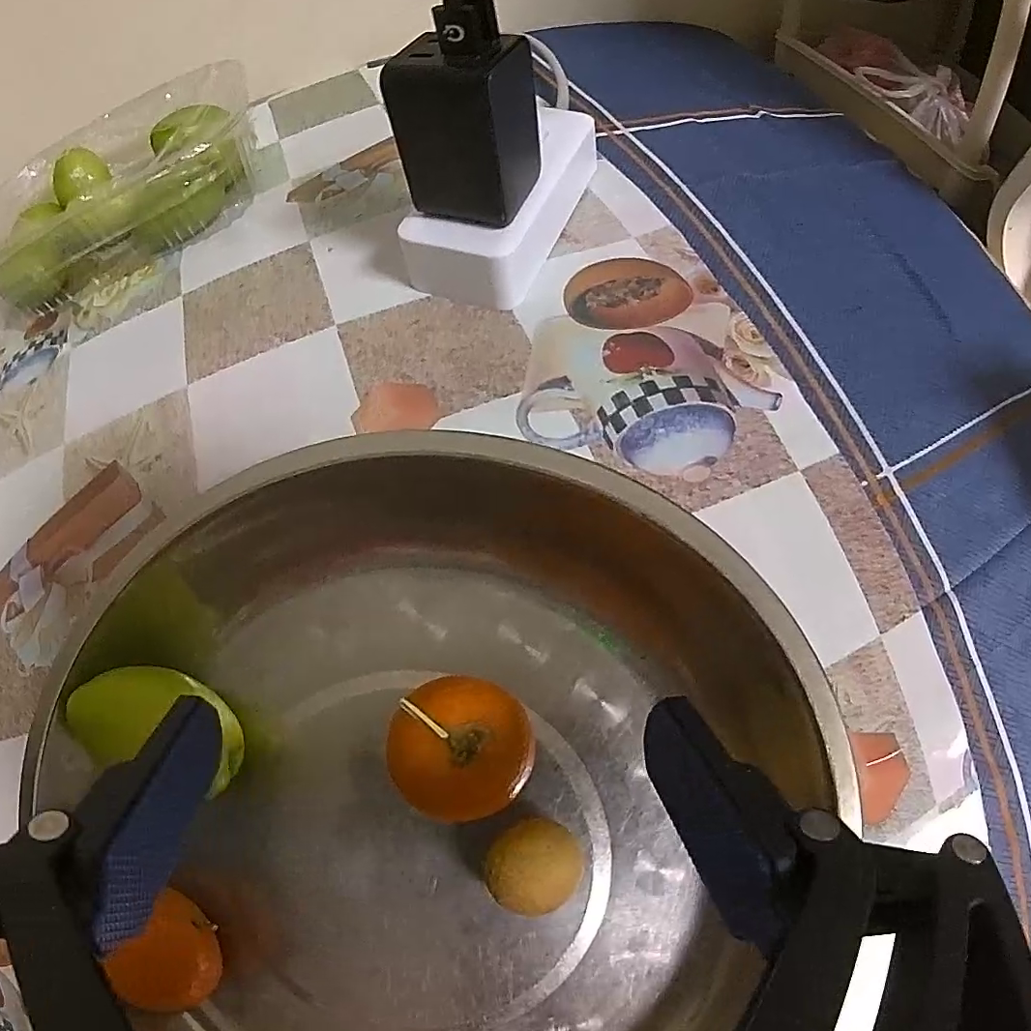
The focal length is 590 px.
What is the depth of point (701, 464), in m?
0.179
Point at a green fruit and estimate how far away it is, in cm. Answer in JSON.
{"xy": [117, 709], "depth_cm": 14.4}
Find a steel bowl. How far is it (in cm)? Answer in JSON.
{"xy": [380, 997], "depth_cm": 13.7}
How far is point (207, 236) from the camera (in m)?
0.265
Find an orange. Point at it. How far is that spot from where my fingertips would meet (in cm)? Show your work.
Where the fingertips would meet: at (433, 707), depth ≈ 12.9 cm
Orange: at (471, 775), depth ≈ 13.0 cm
Ahead = object depth − fingertip depth = 13.0 − 12.9 = 0.1 cm
Right of the fingertips ≈ 0.9 cm
Down from the fingertips ≈ 1.7 cm
Total distance = √(ahead² + right² + down²) = √(0.1² + 0.9² + 1.7²) = 1.9 cm
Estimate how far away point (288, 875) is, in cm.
15.4
